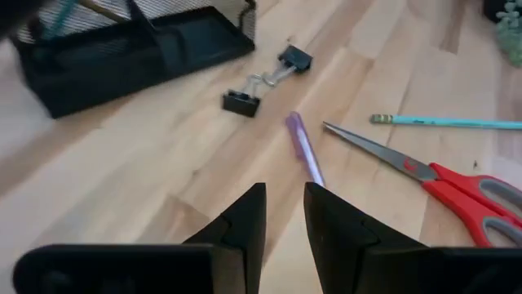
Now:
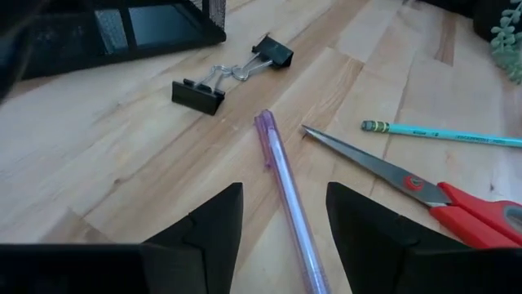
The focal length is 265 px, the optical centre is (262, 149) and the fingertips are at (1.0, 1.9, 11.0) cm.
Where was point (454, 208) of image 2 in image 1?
[441, 182]
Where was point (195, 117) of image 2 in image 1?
[240, 120]
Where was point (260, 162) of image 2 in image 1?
[293, 154]
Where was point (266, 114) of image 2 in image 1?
[294, 115]
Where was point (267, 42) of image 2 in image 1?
[291, 51]
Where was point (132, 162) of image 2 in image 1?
[201, 158]
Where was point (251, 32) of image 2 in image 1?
[277, 35]
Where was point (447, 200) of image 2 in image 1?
[435, 176]
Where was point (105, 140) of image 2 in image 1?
[179, 142]
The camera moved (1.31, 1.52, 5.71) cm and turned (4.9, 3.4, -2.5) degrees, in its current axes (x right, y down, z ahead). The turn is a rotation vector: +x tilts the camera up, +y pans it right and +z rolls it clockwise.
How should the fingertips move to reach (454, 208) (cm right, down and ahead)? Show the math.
Match in image 1: (441, 182)
Lens distortion: small
Corrected for the turn = (441, 182) rotated by (-4.9, -3.4, 2.5) degrees = (419, 211)
Parallax in x = 419 - 454 = -35 px
Pixels from centre = 419 - 262 = 157 px
Depth = (focal length × move right - pixels from centre × move ahead) / parallax = (265 × 1.31 - 157 × 5.71) / (-35) = (347.15 - 896.47) / (-35) = -549.32 / (-35) = 15.7 cm
Right of the camera = (x - centre x) × depth / focal length = (454 - 262) × 15.7 / 265 = 11.4 cm
Down from the camera = (y - centre y) × depth / focal length = (208 - 149) × 15.7 / 265 = 3.5 cm
Offset = (right, down, depth) - fingertips = (11.4, 3.5, 15.7) - (1.0, 1.9, 11.0) = (10.4, 1.6, 4.7) cm
Would the fingertips close on that exact spot? no
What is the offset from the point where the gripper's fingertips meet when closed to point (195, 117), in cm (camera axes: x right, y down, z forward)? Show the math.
Match in image 1: (240, 120)
Lens distortion: small
Corrected for the turn = (240, 120) rotated by (-4.9, -3.4, 2.5) degrees = (225, 141)
Parallax in x = 225 - 195 = 30 px
Pixels from centre = 225 - 262 = -37 px
Depth = (focal length × move right - pixels from centre × move ahead) / parallax = (265 × 1.31 - (-37) × 5.71) / 30 = (347.15 - (-211.27)) / 30 = 558.42 / 30 = 18.6 cm
Right of the camera = (x - centre x) × depth / focal length = (195 - 262) × 18.6 / 265 = -4.7 cm
Down from the camera = (y - centre y) × depth / focal length = (117 - 149) × 18.6 / 265 = -2.2 cm
Offset = (right, down, depth) - fingertips = (-4.7, -2.2, 18.6) - (1.0, 1.9, 11.0) = (-5.7, -4.1, 7.6) cm
Would the fingertips close on that exact spot? no
